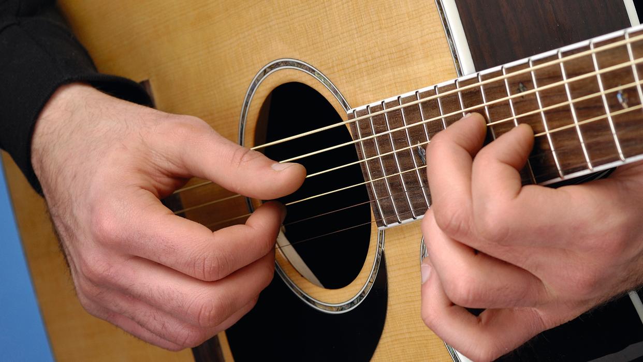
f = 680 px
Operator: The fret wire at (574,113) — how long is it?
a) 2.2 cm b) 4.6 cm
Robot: b)
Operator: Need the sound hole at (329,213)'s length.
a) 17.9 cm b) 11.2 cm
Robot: b)
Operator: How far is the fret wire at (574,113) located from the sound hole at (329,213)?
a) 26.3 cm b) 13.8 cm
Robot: b)
